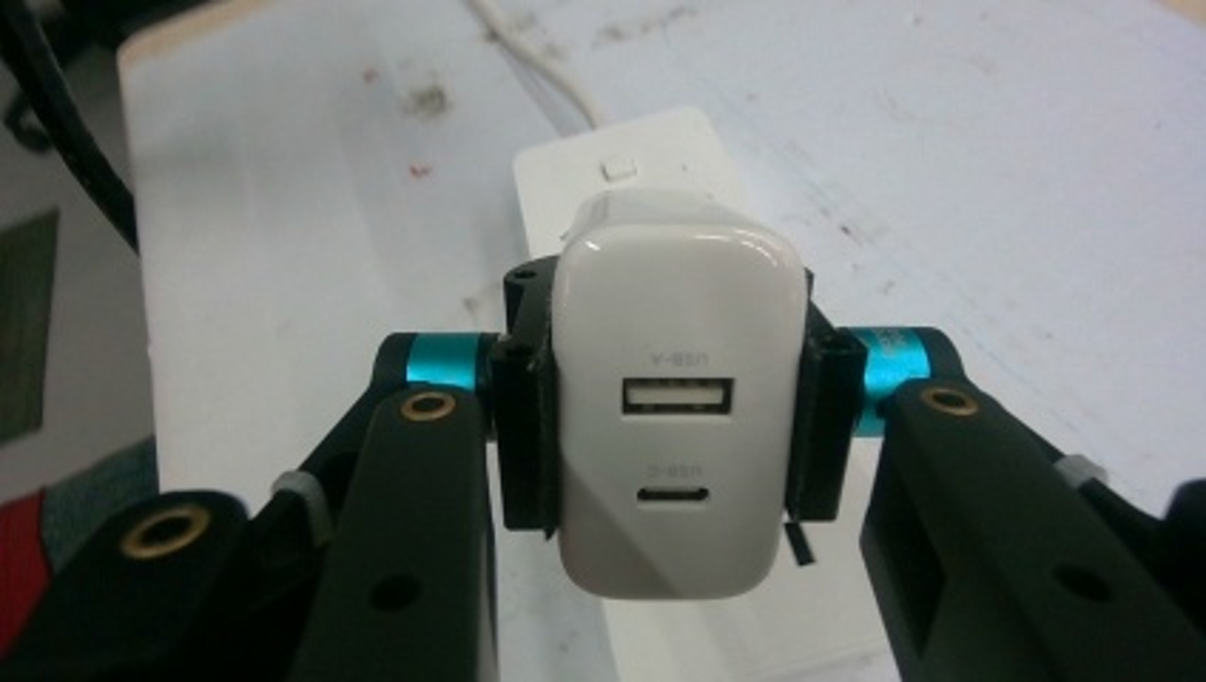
the small white charger @ [678, 427] depth from viewpoint	6 cm.
approx. length of the small white charger @ [678, 427]	4 cm.
